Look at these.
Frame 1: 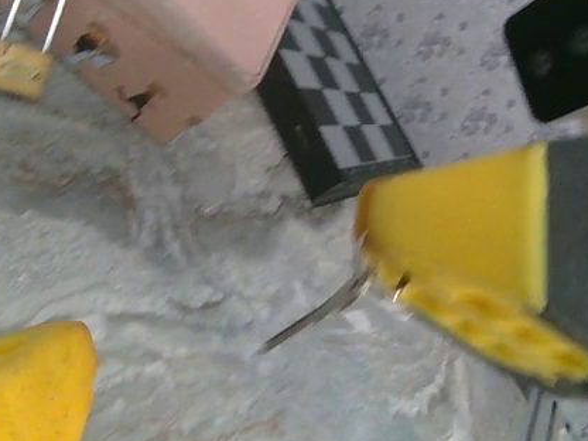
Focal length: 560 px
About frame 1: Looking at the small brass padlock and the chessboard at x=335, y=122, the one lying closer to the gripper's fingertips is the small brass padlock.
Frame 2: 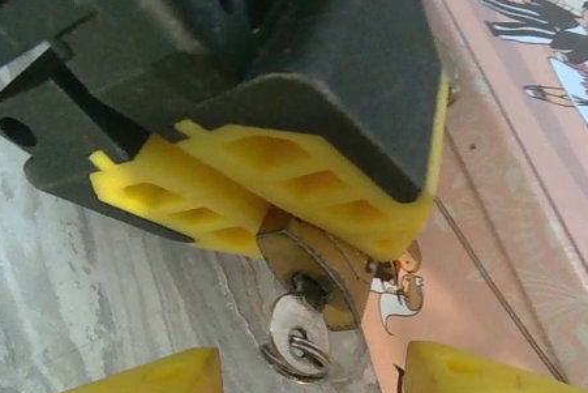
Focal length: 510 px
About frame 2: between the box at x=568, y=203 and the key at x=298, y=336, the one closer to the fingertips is the key.
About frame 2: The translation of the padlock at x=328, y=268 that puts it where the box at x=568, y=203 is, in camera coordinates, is 6 cm right, 1 cm up and 3 cm forward.
